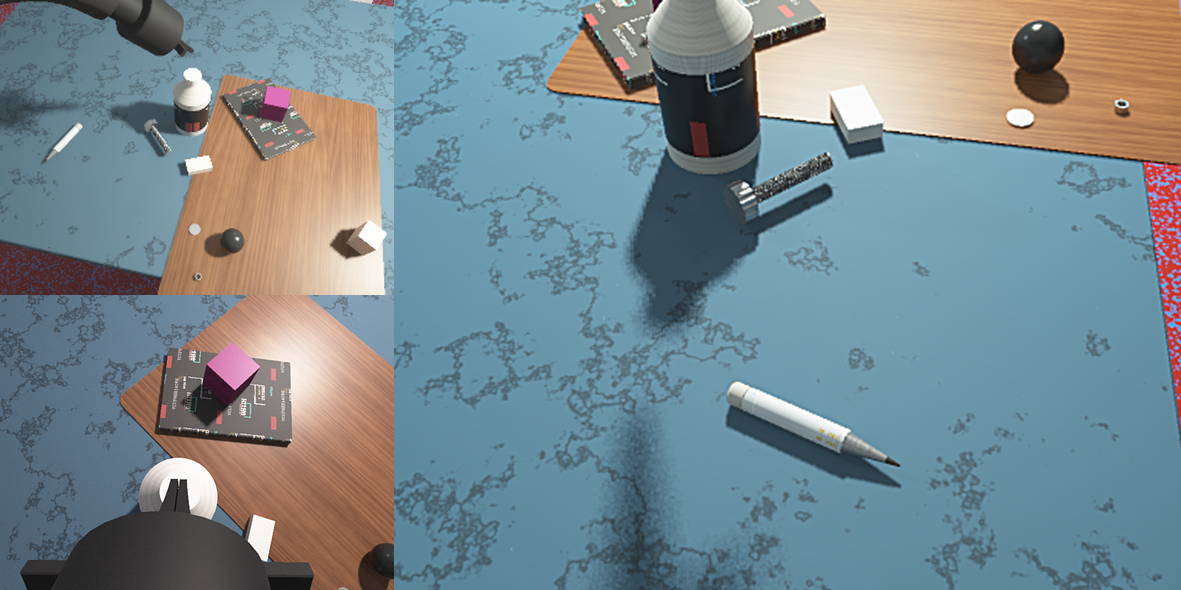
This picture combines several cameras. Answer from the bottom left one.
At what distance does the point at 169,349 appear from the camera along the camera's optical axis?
0.378 metres

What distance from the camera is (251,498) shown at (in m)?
0.340

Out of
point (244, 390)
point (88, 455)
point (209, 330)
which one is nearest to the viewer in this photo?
point (88, 455)

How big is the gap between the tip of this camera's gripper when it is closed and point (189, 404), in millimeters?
221

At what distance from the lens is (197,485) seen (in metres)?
0.199

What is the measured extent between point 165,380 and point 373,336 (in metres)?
0.347

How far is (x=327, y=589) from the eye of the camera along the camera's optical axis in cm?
31.9

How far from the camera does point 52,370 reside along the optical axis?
36.4 cm

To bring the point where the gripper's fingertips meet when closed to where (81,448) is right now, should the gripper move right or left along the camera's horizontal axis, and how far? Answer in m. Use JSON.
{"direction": "left", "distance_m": 0.137}

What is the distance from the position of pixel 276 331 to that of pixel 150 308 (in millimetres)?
196

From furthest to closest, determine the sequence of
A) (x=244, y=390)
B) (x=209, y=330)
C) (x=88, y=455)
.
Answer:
(x=209, y=330), (x=244, y=390), (x=88, y=455)

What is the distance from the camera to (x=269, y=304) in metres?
0.428

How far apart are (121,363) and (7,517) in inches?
9.30

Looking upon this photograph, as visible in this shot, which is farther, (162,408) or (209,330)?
(209,330)

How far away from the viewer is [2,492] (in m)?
0.316

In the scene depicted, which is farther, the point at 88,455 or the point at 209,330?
the point at 209,330

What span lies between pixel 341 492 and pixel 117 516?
28.9cm

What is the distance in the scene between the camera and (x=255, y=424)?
0.359m

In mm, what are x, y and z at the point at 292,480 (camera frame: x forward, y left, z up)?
(352, -125, -50)

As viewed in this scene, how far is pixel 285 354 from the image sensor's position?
15.95 inches

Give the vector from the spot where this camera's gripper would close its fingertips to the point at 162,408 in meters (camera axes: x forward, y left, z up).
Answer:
(0.204, 0.036, 0.067)

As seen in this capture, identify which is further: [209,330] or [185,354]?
[209,330]

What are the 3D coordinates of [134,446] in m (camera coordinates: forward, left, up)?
(0.346, 0.081, -0.006)

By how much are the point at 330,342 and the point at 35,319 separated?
1.447 ft

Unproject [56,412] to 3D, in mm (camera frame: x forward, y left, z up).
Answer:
(348, 182, 39)

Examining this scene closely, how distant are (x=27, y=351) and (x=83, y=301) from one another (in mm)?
111
